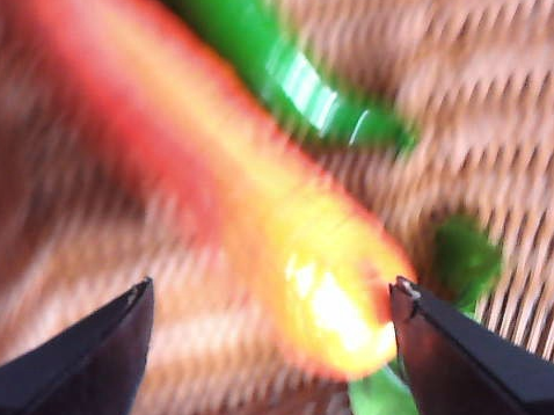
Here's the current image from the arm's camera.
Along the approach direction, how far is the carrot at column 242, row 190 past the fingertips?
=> 2 centimetres.
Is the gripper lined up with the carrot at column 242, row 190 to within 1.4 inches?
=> Yep.
